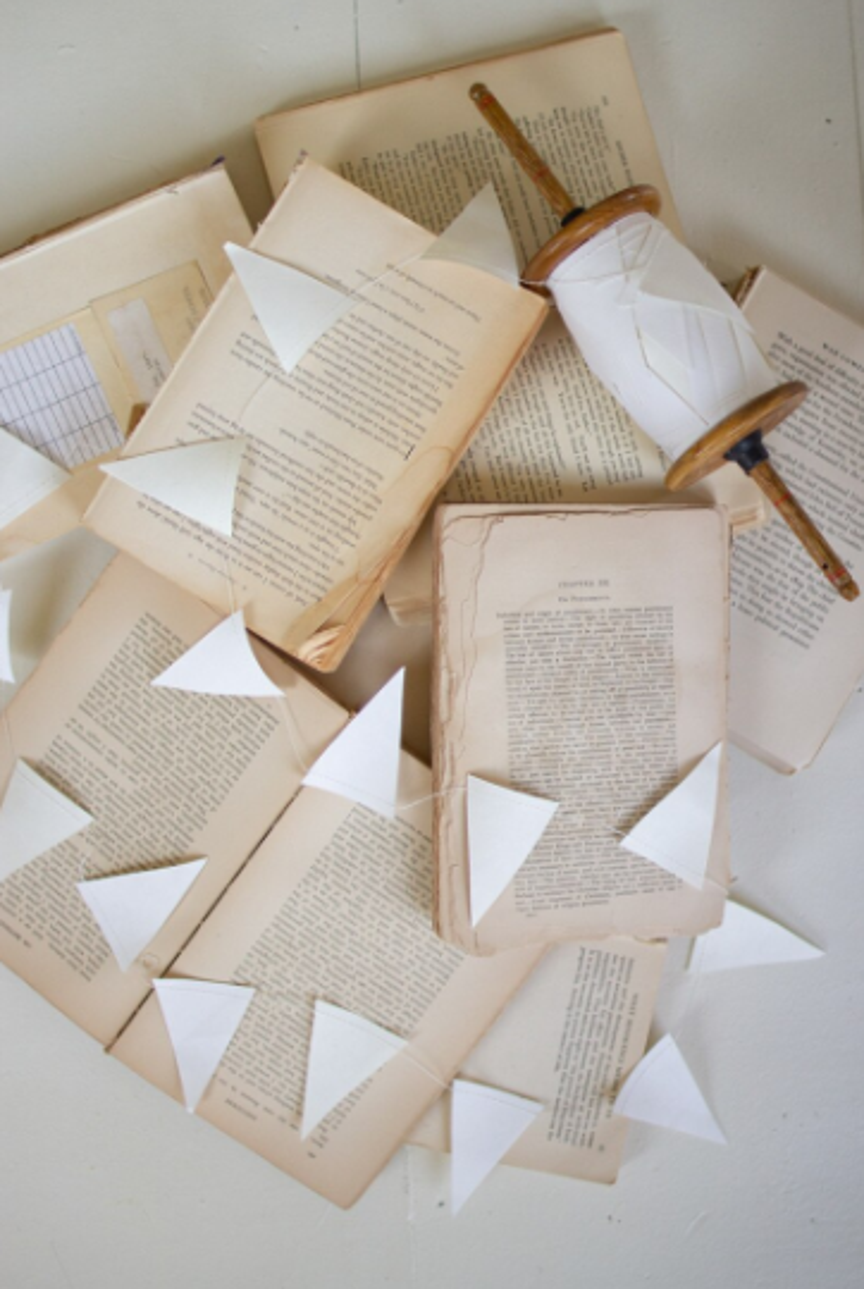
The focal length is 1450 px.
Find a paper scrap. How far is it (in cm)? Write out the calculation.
Position in the image: (500, 839)
Endpoints: (476, 924), (511, 788)
Apparent size = √((511 - 476)² + (924 - 788)²) = 140 px
True size ≈ 5.9 cm
Depth = focal length · true size / apparent size = 1450 · 5.9 / 140 = 61.1 cm
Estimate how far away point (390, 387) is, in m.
0.594
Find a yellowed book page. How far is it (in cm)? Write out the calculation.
Position in the image: (435, 184)
Endpoints: (459, 70), (583, 500)
Apparent size = √((583 - 459)² + (500 - 70)²) = 448 px
True size ≈ 19.4 cm
Depth = focal length · true size / apparent size = 1450 · 19.4 / 448 = 62.8 cm
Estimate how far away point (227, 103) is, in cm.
64.4
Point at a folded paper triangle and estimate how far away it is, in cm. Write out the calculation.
Position in the image: (366, 753)
Endpoints: (349, 800), (402, 669)
Apparent size = √((402 - 349)² + (800 - 669)²) = 141 px
True size ≈ 6.1 cm
Depth = focal length · true size / apparent size = 1450 · 6.1 / 141 = 62.7 cm
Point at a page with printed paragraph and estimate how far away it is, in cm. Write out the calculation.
Position in the image: (337, 958)
Endpoints: (280, 1163), (404, 757)
Apparent size = √((404 - 280)² + (1163 - 757)²) = 425 px
True size ≈ 18.7 cm
Depth = focal length · true size / apparent size = 1450 · 18.7 / 425 = 63.8 cm
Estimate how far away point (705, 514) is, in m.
0.606
